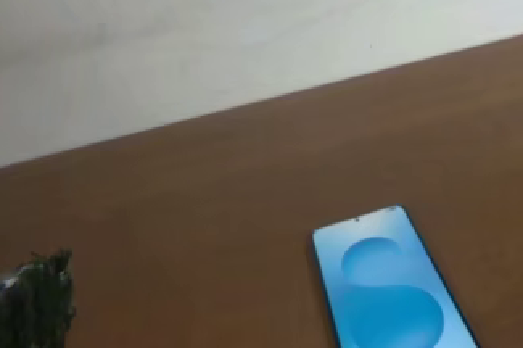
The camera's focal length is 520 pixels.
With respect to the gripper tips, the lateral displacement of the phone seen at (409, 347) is 5.1 cm to the right.
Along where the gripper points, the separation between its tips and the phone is 13.5 cm.
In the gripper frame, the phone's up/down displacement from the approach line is 18.0 cm down.
